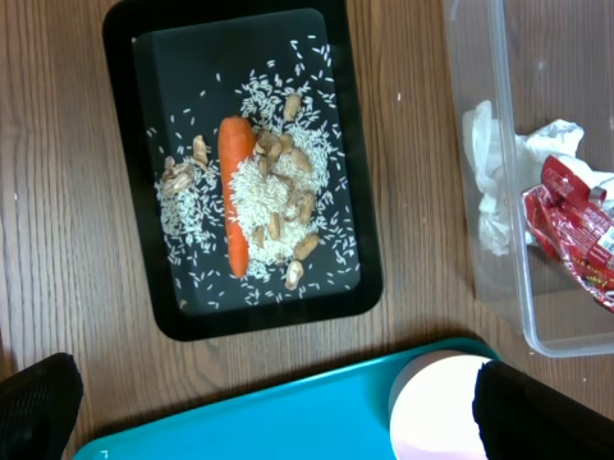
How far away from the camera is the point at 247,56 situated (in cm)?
35.0

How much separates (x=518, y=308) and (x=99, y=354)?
348 mm

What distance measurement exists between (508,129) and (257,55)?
0.671 ft

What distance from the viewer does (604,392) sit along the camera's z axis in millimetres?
412

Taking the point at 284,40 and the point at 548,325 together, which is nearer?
the point at 284,40

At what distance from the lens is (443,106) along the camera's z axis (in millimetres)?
374

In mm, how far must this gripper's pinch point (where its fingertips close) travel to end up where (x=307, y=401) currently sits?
315

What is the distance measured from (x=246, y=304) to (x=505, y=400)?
30.0 centimetres

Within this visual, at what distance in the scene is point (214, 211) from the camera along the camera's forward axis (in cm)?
35.9

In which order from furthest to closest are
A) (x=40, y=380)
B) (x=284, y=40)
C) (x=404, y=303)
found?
1. (x=404, y=303)
2. (x=284, y=40)
3. (x=40, y=380)

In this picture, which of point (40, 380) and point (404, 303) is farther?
point (404, 303)

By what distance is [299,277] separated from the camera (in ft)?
1.21

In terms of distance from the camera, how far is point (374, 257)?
14.92 inches

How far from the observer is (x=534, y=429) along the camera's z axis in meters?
0.08

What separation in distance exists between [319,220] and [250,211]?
0.07 metres

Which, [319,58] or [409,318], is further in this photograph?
[409,318]

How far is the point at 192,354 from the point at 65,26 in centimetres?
30.6

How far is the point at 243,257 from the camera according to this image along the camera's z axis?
13.88 inches

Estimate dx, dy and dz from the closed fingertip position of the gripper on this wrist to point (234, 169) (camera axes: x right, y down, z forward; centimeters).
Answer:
(-5.1, -8.3, 23.9)

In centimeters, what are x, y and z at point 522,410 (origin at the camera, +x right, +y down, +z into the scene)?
(4.1, 3.4, 8.1)

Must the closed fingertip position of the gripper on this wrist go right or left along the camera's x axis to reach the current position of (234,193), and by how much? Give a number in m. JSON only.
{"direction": "left", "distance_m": 0.052}

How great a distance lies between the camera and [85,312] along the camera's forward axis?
359 millimetres

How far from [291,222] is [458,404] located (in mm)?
203

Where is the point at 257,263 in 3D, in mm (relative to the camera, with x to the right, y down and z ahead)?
(-44, 30, 365)

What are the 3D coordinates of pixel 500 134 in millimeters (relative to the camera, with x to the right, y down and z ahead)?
(135, -66, 298)

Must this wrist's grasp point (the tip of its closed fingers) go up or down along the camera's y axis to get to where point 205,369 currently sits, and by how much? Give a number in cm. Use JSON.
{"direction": "down", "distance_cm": 9.4}

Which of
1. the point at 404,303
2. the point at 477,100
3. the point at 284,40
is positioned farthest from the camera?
the point at 404,303
